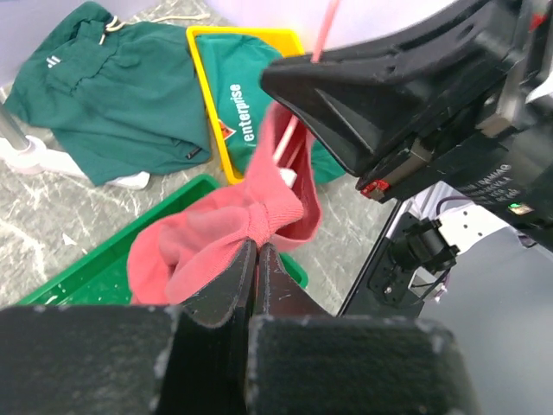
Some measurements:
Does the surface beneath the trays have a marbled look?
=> Yes, it does.
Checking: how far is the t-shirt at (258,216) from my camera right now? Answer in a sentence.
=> I'd estimate 16.2 centimetres.
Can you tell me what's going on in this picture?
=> A black gripper is holding up a pinkish-red piece of fabric over a green tray, with green garments, a yellow tray and another black robotic device nearby.
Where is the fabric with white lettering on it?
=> It is in the yellow tray.
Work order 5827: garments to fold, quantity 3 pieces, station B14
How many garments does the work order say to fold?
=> The work order says to fold 3 pieces.
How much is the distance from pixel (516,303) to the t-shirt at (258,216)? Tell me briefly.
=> 76.5 centimetres
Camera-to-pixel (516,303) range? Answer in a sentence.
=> The depth is 69.8 centimetres.
